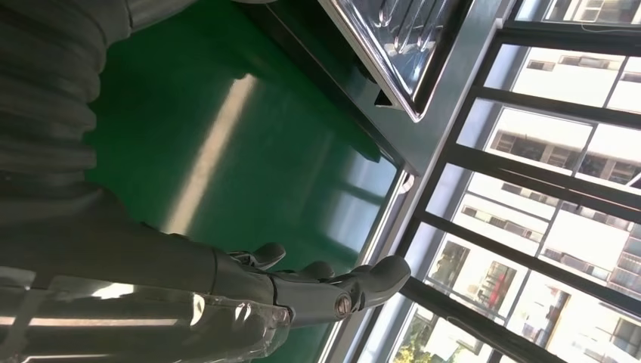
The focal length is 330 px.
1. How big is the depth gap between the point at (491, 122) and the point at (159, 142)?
About 2.04 metres
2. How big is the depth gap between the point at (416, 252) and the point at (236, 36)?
About 1.95 metres
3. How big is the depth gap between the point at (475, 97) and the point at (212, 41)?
About 2.04 metres
